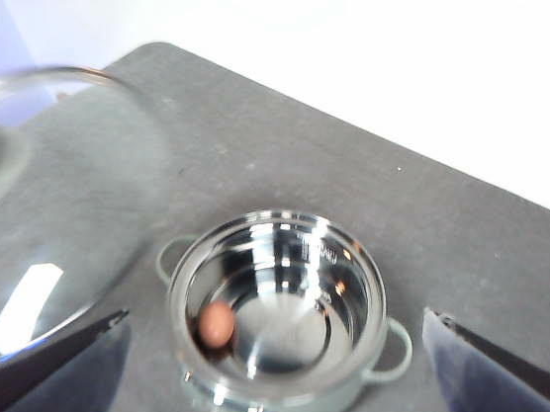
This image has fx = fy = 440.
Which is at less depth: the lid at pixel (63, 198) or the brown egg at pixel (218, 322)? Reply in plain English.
That would be the brown egg.
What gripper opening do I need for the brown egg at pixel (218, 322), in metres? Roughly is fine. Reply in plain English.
I'd put it at 0.04 m.
